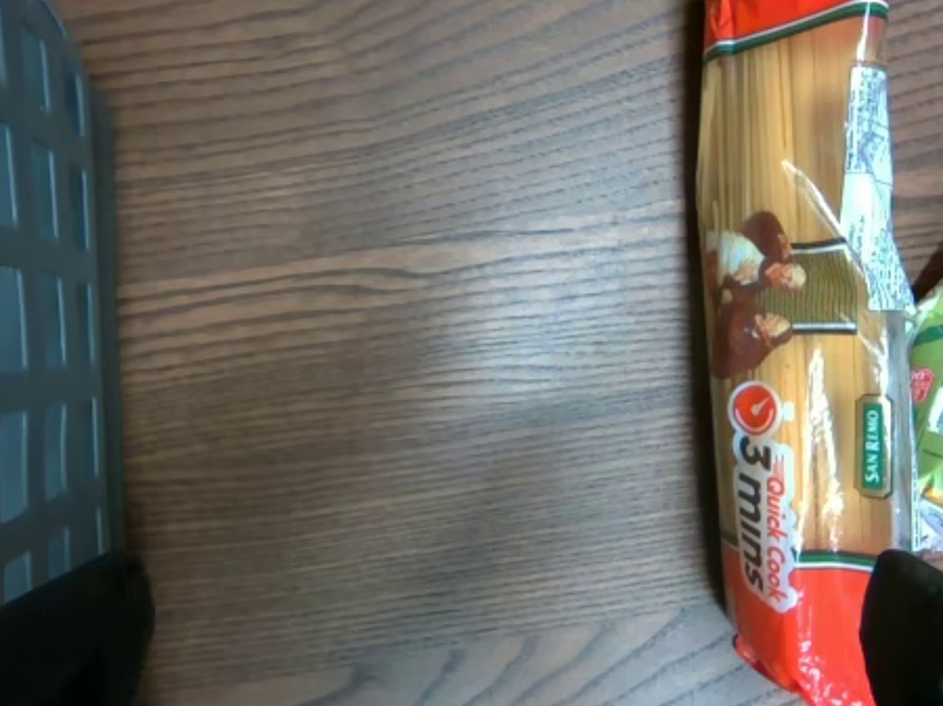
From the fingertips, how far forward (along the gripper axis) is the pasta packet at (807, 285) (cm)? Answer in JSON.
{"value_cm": 13.8}

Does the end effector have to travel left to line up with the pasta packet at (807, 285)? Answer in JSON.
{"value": false}

